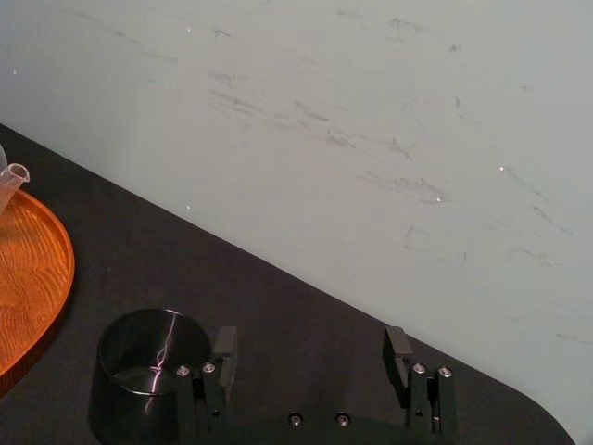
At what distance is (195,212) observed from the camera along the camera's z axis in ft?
1.532

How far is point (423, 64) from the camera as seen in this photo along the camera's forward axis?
33.9cm

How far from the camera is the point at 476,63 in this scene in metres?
0.326

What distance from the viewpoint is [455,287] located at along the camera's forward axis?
0.402 metres

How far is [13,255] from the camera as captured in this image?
0.306 metres

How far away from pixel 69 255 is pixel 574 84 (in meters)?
0.457

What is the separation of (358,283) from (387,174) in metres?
0.134

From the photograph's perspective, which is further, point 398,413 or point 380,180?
point 380,180

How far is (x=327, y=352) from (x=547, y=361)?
9.96 inches

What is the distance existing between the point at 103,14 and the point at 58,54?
86 millimetres

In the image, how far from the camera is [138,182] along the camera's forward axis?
0.476 m

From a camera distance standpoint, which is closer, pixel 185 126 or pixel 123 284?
pixel 123 284

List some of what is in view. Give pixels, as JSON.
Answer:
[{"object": "dark glass", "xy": [138, 359]}]

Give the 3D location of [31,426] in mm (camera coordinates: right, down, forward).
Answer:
(-155, 115, 209)

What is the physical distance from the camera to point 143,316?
0.779 feet

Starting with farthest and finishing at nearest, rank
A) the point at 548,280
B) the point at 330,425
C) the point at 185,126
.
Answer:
1. the point at 185,126
2. the point at 548,280
3. the point at 330,425

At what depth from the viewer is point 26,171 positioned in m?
0.274

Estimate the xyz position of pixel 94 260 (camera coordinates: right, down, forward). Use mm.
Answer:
(-191, 31, 341)
